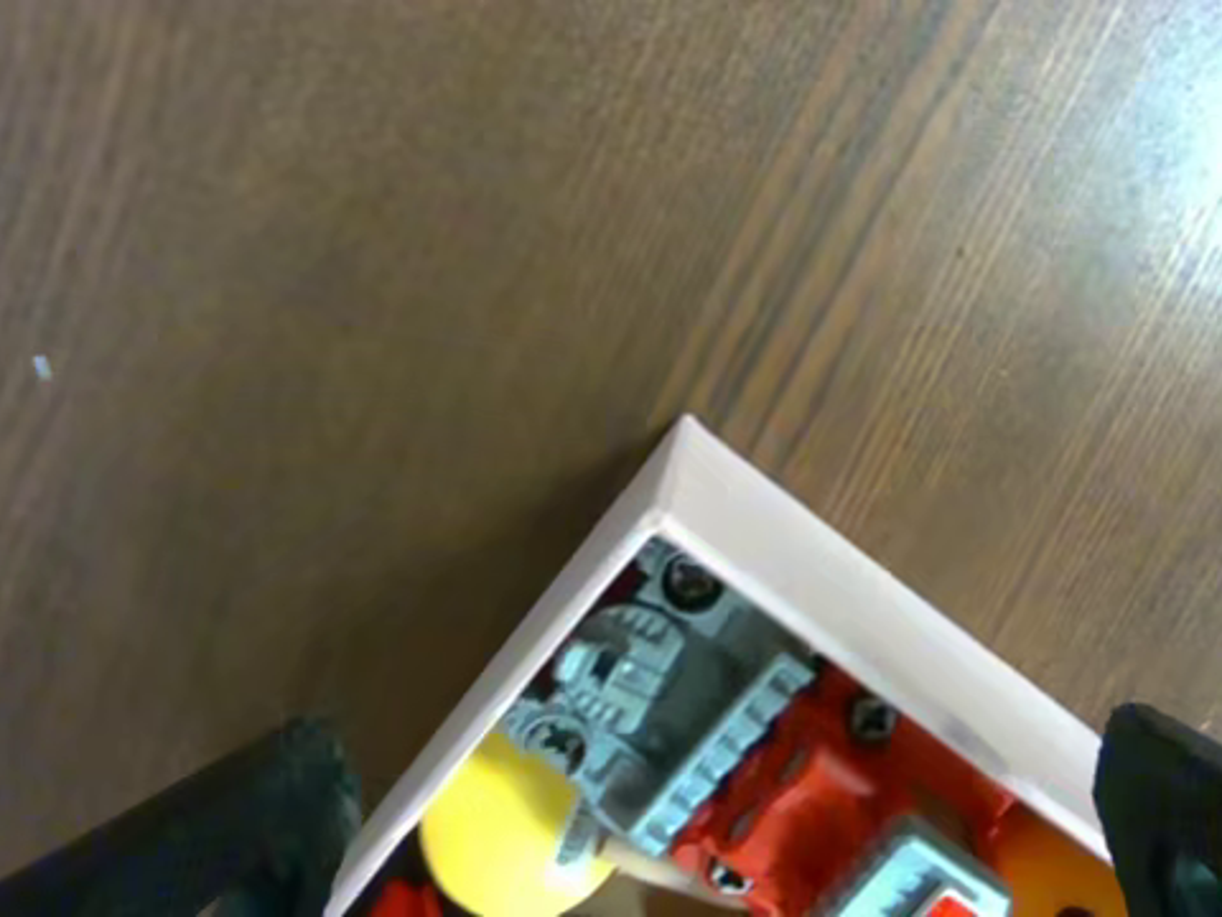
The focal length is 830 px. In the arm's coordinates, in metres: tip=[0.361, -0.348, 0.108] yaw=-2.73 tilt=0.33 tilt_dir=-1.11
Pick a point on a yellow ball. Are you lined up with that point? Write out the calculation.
Yellow ball: pixel (500, 816)
Spot straight below the gripper: (732, 608)
Error right in the image ≈ -0.055 m
Error up in the image ≈ -0.062 m
Image right, in the arm's axes = (cos(yaw), sin(yaw)) = (cos(-2.73), sin(-2.73)) = (-0.916, -0.400)
Image up, in the arm's axes = (-sin(yaw), cos(yaw)) = (0.400, -0.916)
Move = error right · image right + error up · image up = -0.055 · (-0.916, -0.400) + (-0.062) · (0.400, -0.916) = (0.026, 0.079) m
Target = tip + move = (0.361, -0.348) + (0.026, 0.079) = (0.387, -0.269) m
Length of the move = √(0.026² + 0.079²) = 0.083 m
Lined up (within 0.02 m)? 0.083 ≥ 0.02, so no
